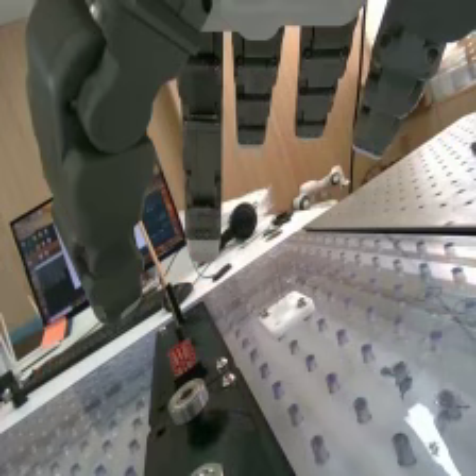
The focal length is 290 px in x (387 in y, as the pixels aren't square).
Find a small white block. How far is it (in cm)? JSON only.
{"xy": [285, 313], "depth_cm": 23.5}
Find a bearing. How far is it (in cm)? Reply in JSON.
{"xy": [192, 398], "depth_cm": 16.4}
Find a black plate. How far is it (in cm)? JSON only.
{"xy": [236, 447], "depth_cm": 14.0}
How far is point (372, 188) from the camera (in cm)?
46.3
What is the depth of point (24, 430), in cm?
35.3
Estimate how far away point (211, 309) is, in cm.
37.2
